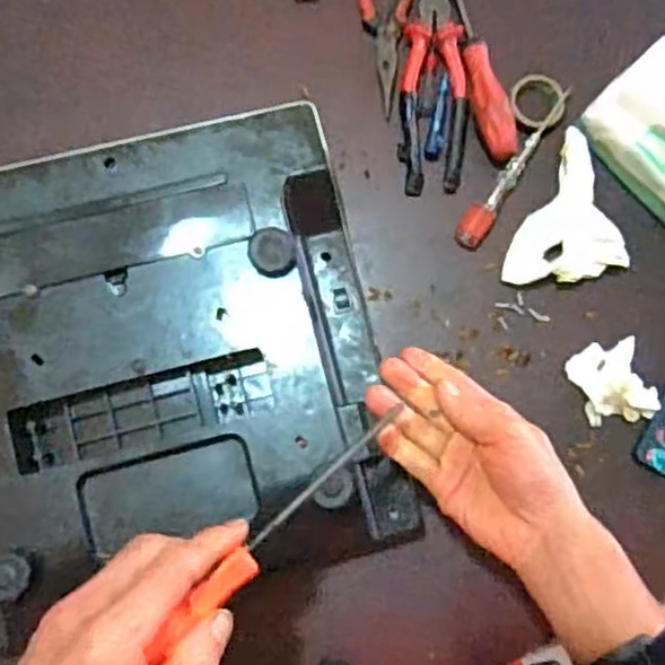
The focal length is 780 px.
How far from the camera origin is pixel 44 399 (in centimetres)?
56.4

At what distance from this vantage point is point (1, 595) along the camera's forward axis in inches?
20.54

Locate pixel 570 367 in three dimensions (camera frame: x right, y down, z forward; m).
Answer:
(0.200, 0.029, 0.628)

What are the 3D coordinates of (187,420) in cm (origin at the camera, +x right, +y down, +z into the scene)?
(-10.1, 6.4, 57.1)

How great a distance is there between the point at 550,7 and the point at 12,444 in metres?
0.563

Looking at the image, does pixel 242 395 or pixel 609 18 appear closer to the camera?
pixel 242 395

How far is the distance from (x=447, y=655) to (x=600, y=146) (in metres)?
0.436

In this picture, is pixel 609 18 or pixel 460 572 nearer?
pixel 460 572

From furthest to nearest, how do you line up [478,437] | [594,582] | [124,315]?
[124,315]
[478,437]
[594,582]

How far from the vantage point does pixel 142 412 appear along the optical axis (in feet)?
1.882

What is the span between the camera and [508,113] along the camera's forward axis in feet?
2.103

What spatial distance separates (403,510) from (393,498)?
0.041 ft

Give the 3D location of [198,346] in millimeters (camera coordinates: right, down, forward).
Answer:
(-91, 10, 556)

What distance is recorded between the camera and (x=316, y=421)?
1.800 feet

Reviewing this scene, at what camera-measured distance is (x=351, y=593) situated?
2.023 ft

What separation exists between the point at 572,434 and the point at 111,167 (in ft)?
1.351

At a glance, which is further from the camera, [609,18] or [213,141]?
[609,18]

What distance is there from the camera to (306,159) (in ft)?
1.898

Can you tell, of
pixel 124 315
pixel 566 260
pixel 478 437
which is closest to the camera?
pixel 478 437

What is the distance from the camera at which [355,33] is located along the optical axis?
0.682m

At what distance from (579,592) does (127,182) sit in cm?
41.5

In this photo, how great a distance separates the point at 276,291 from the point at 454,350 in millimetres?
165

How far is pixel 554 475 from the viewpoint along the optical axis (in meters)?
0.458
